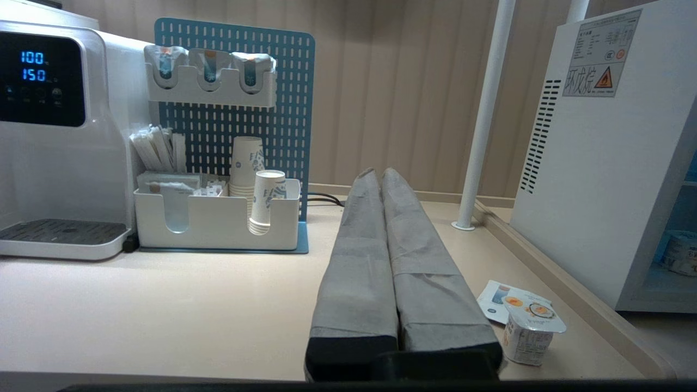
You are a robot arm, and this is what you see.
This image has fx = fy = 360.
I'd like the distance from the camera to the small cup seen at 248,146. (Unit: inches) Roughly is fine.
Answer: 26 inches
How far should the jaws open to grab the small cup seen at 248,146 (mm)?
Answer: 60 millimeters
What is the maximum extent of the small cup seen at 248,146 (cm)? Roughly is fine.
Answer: 10 centimeters
